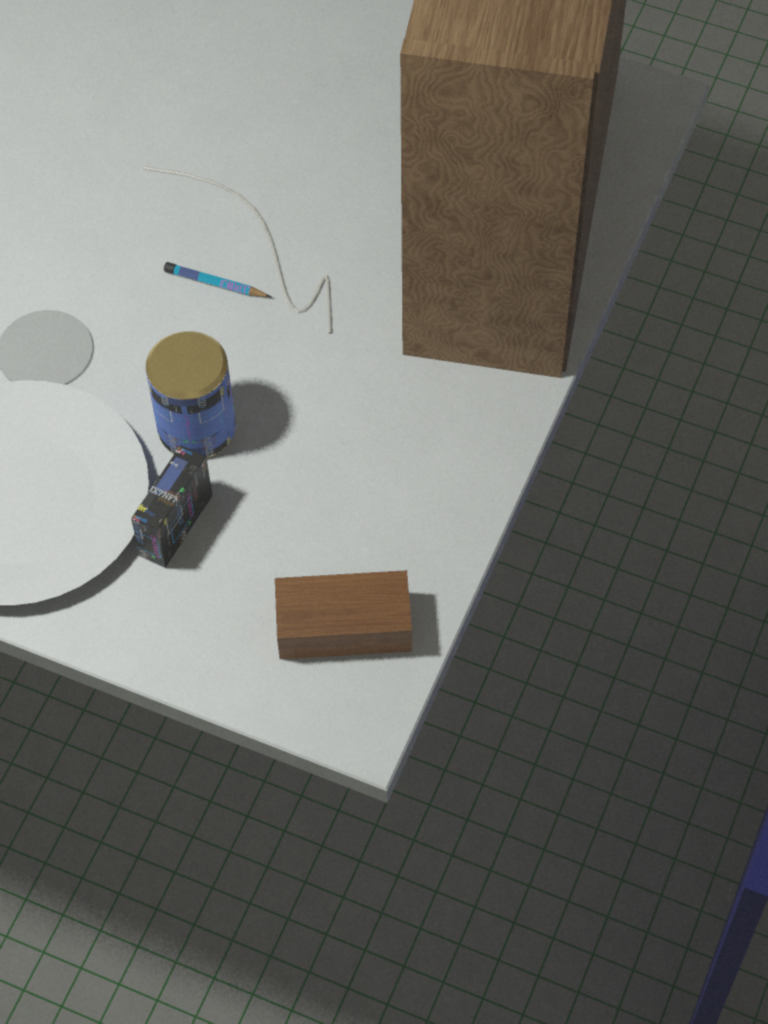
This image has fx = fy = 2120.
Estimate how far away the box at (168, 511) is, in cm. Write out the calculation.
Physical size ~ 10.8 cm
Edge pixels: (140, 555), (204, 456)
Apparent size = sqrt((204 - 140)**2 + (555 - 456)**2) = 118 px
Depth = focal length * physical size / apparent size = 2120 * 10.8 / 118 = 194.0 cm
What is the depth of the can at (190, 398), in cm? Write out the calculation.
Physical size ~ 11.6 cm
Edge pixels: (182, 331), (198, 452)
Apparent size = sqrt((198 - 182)**2 + (452 - 331)**2) = 122 px
Depth = focal length * physical size / apparent size = 2120 * 11.6 / 122 = 201.6 cm
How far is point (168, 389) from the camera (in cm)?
188.9
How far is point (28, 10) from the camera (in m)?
2.269
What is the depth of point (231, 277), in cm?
208.7
